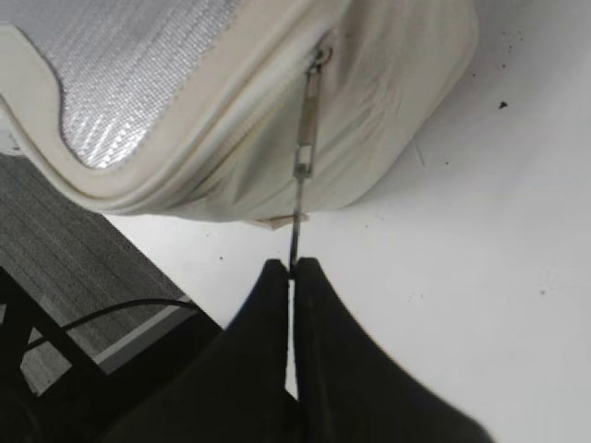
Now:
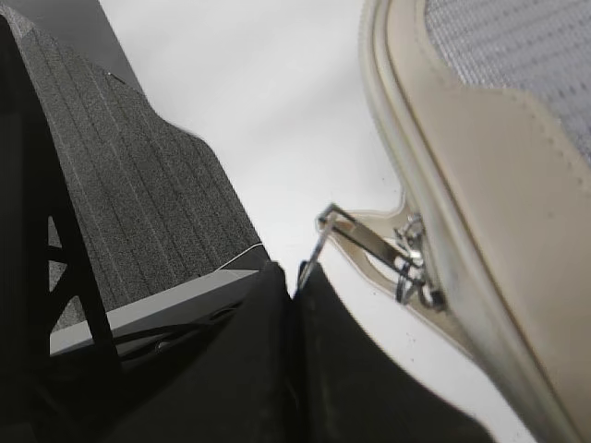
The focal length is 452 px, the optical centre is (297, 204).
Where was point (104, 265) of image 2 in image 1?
[126, 320]
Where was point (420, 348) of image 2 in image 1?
[207, 231]
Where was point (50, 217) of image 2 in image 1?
out of view
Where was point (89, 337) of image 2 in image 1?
[69, 361]
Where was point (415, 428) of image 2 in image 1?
on the gripper
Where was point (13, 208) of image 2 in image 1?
out of view
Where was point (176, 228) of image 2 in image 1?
hidden
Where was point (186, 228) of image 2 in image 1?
hidden
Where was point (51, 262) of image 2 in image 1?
out of view
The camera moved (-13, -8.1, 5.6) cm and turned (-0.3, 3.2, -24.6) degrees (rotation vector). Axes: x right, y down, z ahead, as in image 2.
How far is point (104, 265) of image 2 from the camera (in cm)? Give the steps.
In image 1: (126, 320)
Lens distortion: small
With the camera's turn undone = (126, 320) rotated by (0.3, -3.2, 24.6) degrees = (64, 231)
Disparity in x = 64 − 104 = -40 px
Pixels from centre = 64 − 297 = -233 px
Depth = (focal length × move right − pixels from centre × move ahead) / disparity = (452 × (-13) − (-233) × 5.6) / (-40) = (-5876 − (-1304.8)) / (-40) = -4571.2 / (-40) = 114.3 cm
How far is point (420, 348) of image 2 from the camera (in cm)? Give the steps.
In image 1: (207, 231)
Lens distortion: small
With the camera's turn undone = (207, 231) rotated by (0.3, -3.2, 24.6) degrees = (179, 183)
Disparity in x = 179 − 420 = -241 px
Pixels from centre = 179 − 297 = -118 px
Depth = (focal length × move right − pixels from centre × move ahead) / disparity = (452 × (-13) − (-118) × 5.6) / (-241) = (-5876 − (-660.8)) / (-241) = -5215.2 / (-241) = 21.6 cm
